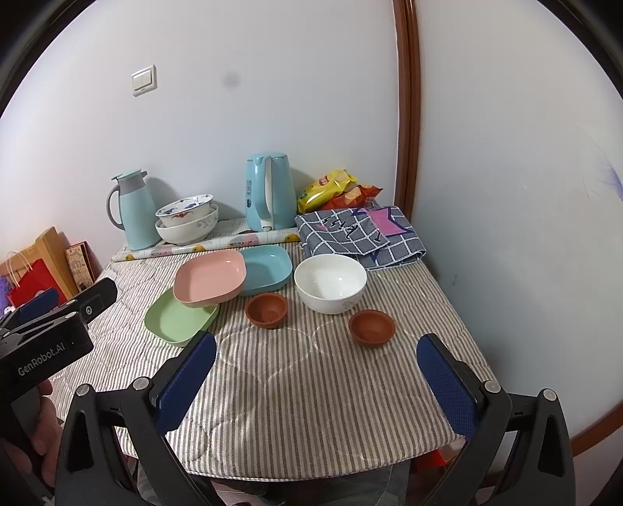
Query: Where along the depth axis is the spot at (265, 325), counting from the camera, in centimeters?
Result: 36.1 centimeters.
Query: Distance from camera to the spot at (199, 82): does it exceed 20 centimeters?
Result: Yes.
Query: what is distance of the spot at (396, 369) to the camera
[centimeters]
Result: 31.3 centimeters.
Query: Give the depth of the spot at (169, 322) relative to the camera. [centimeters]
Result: 38.2 centimeters.
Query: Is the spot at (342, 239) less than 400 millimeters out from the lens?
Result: No.
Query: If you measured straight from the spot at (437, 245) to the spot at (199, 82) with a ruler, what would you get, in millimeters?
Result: 855 millimeters.
